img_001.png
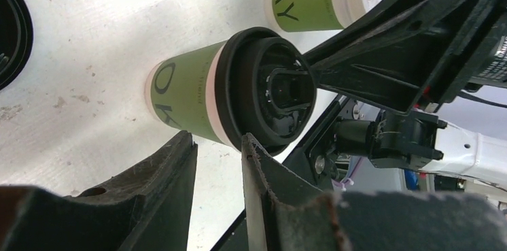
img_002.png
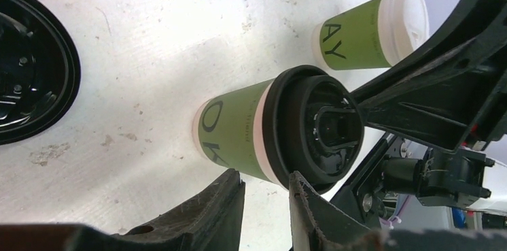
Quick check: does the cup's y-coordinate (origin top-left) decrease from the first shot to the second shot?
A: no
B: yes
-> A
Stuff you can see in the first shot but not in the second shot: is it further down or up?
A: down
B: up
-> A
